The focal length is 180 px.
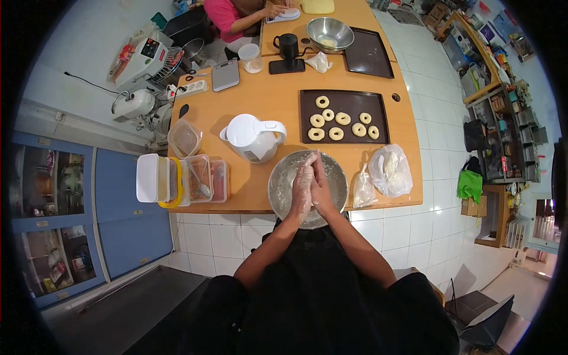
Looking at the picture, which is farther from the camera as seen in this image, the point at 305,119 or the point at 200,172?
the point at 305,119

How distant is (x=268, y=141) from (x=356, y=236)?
433 millimetres

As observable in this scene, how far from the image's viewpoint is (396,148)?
63.8 centimetres

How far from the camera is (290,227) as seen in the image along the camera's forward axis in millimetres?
425

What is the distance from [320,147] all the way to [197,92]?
635 mm

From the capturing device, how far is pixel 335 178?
64.3 cm

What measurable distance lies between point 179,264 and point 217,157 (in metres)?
1.40

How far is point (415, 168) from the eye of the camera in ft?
2.13

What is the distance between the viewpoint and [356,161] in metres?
0.68

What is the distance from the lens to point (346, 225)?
410 millimetres

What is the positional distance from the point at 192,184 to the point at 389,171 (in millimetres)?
740

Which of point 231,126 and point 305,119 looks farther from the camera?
point 305,119

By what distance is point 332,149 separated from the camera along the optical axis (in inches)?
27.26

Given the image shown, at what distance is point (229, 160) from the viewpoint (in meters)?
0.72

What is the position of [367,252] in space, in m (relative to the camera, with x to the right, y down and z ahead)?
(0.189, 0.162, 0.380)

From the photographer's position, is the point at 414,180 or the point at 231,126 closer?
the point at 231,126

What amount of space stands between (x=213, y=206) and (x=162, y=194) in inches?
10.09

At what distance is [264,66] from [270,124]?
0.43 m

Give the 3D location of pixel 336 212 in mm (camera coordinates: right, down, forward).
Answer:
(117, 67, 422)

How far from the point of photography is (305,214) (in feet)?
1.40

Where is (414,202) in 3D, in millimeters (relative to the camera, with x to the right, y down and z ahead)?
(549, 77, 645)
